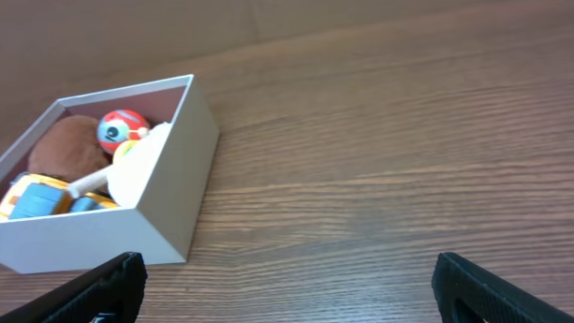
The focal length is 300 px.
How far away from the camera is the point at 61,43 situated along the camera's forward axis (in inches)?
24.11

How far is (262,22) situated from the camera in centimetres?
57.7

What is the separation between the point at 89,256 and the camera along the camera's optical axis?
0.918 feet

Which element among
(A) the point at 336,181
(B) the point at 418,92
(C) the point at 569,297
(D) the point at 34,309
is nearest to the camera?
(D) the point at 34,309

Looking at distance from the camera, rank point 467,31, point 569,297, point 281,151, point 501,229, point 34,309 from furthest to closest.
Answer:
point 467,31 → point 281,151 → point 501,229 → point 569,297 → point 34,309

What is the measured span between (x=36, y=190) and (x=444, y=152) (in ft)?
1.285

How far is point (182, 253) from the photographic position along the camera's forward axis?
0.281 meters

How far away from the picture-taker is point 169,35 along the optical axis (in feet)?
1.962

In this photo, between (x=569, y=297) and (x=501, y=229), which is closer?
(x=569, y=297)

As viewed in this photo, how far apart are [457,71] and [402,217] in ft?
0.830

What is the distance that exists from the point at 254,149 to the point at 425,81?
0.814ft

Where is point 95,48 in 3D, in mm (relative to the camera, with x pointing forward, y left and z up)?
(620, 398, 235)

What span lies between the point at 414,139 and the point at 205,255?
253 millimetres

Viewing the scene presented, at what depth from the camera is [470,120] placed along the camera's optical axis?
34.3 cm

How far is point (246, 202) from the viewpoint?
32.5cm

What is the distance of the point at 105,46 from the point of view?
61.6 centimetres

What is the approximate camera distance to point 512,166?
0.291 meters

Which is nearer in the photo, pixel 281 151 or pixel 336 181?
pixel 336 181

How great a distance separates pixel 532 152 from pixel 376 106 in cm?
17.0

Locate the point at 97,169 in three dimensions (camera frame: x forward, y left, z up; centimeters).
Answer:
(33.5, 21.1, -0.9)

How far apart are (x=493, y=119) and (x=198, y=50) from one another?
0.533 metres

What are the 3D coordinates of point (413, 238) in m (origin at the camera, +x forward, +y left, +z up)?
(0.261, -0.109, -0.066)

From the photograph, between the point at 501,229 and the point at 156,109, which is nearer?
the point at 501,229
